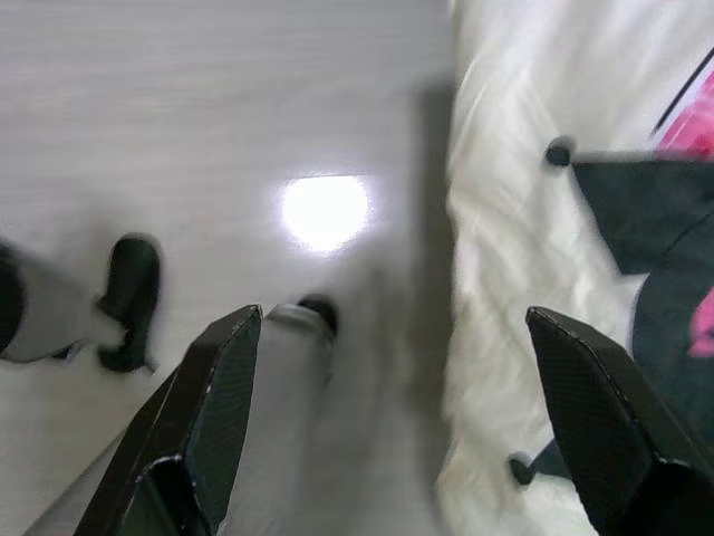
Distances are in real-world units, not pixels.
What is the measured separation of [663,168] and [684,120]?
1.00 inches

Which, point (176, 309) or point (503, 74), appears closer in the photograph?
point (503, 74)

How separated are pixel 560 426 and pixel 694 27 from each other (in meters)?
0.246

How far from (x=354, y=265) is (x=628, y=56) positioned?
0.424m

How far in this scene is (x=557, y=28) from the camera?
0.277 meters

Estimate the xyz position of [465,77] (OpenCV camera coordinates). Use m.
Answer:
(0.071, -0.122, 0.294)

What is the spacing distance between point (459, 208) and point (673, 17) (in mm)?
148

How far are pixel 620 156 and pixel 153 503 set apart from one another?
0.279 meters

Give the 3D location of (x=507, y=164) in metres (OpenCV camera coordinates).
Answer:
(0.094, -0.064, 0.285)

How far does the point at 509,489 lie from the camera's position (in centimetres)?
28.3

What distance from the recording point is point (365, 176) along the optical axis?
2.098 ft

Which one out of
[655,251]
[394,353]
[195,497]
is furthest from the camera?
[394,353]

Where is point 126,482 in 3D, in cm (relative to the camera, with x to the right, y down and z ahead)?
(-3.1, 3.0, 6.3)

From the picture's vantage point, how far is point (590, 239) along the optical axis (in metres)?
0.266

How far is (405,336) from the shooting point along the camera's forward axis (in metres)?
0.623

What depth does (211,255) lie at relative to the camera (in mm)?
635

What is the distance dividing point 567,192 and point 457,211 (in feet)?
0.218

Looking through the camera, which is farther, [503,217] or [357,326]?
[357,326]

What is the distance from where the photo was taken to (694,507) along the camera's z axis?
65 millimetres

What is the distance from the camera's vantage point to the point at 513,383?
0.277m

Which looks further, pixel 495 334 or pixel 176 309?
pixel 176 309

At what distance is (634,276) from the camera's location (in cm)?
25.6

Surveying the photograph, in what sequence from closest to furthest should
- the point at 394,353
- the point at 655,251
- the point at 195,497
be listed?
the point at 195,497 → the point at 655,251 → the point at 394,353
